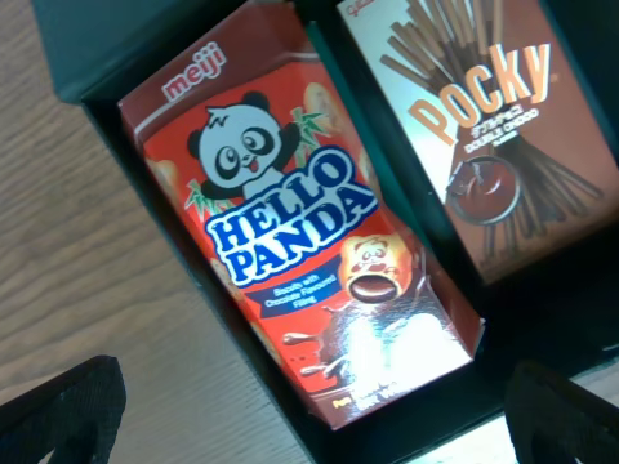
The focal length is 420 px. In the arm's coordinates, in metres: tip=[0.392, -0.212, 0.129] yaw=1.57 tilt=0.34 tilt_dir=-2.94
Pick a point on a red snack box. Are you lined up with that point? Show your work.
Red snack box: at (366, 324)
Going straight down, the gripper lands at: (319, 311)
Error right in the picture: about 0.017 m
Error up in the picture: about -0.004 m
Picture right, in the arm's axes = (cos(yaw), sin(yaw)) = (cos(1.57), sin(1.57)) = (0.001, 1.000)
Picture up, in the arm's axes = (-sin(yaw), cos(yaw)) = (-1.000, 0.001)
Move = error right * picture right + error up * picture up = 0.017 * (0.001, 1.000) + (-0.004) * (-1.000, 0.001) = (0.004, 0.017) m
Goal = tip + move = (0.392, -0.212) + (0.004, 0.017) = (0.396, -0.195) m
Length of the move = sqrt(0.004^2 + 0.017^2) = 0.017 m
Lined up (within 0.02 m)? 0.017 < 0.02, so yes
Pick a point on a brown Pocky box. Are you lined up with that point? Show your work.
Brown Pocky box: at (467, 59)
Going straight down, the gripper lands at: (319, 311)
Error right in the picture: about 0.062 m
Error up in the picture: about 0.098 m
Picture right, in the arm's axes = (cos(yaw), sin(yaw)) = (cos(1.57), sin(1.57)) = (0.001, 1.000)
Picture up, in the arm's axes = (-sin(yaw), cos(yaw)) = (-1.000, 0.001)
Move = error right * picture right + error up * picture up = 0.062 * (0.001, 1.000) + 0.098 * (-1.000, 0.001) = (-0.098, 0.062) m
Goal = tip + move = (0.392, -0.212) + (-0.098, 0.062) = (0.294, -0.150) m
Length of the move = sqrt((-0.098)^2 + 0.062^2) = 0.116 m
Lined up (within 0.02 m)? 0.116 >= 0.02, so no
